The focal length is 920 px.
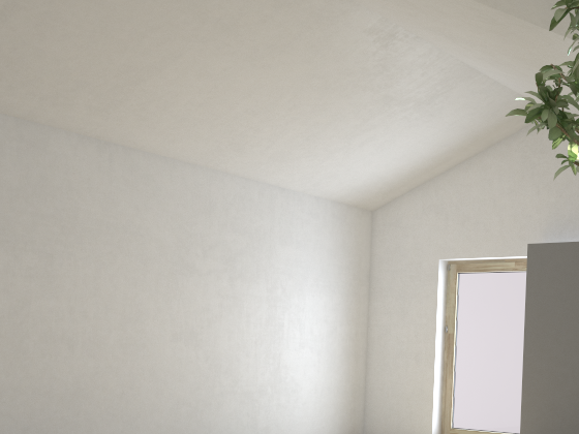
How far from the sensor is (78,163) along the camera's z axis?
26.7 ft

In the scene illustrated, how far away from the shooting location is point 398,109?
9036mm

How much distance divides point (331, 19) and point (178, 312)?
10.3 feet

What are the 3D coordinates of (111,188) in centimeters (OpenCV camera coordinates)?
(-155, -23, 838)

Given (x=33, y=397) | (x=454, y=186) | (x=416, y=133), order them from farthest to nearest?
(x=454, y=186), (x=416, y=133), (x=33, y=397)

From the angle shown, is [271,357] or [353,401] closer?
[271,357]

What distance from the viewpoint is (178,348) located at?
879 cm

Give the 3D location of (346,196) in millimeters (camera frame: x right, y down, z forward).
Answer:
(664, -226, 10696)

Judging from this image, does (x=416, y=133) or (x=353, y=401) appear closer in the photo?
(x=416, y=133)

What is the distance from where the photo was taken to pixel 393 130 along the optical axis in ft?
30.9

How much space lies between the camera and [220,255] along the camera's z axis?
367 inches

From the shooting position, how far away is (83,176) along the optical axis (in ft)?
26.8

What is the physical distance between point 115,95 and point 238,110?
113cm

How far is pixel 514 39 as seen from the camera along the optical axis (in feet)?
20.5

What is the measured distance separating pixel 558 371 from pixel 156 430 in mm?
4027

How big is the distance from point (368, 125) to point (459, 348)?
2931 mm

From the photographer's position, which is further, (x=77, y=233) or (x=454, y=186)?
(x=454, y=186)

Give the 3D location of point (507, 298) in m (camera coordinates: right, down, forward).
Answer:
(2.44, 0.89, 10.12)

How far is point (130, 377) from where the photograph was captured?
8348 millimetres

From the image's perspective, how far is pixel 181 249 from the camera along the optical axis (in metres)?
8.93

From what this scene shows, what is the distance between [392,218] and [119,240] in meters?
3.84

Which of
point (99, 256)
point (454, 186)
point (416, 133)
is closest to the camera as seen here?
point (99, 256)

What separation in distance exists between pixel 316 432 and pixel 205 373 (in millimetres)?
1875
